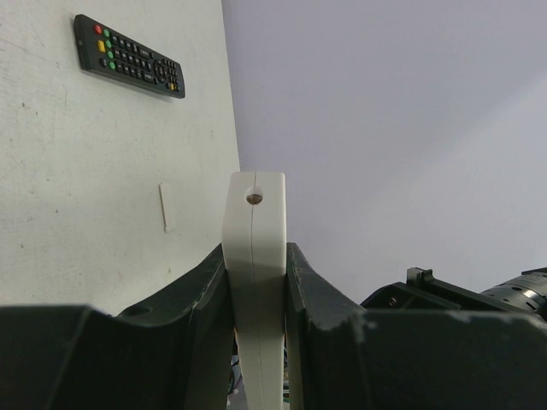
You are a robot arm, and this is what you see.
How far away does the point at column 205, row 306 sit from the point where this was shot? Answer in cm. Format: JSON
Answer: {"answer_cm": 7.7}
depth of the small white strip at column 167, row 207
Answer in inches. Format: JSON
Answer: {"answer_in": 17.1}
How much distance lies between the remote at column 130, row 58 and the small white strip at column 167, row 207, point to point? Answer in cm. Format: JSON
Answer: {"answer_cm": 17.9}
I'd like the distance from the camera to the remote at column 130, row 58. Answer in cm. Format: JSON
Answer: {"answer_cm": 34.5}
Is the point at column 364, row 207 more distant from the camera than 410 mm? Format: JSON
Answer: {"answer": true}
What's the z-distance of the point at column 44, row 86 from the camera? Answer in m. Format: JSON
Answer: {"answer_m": 0.255}
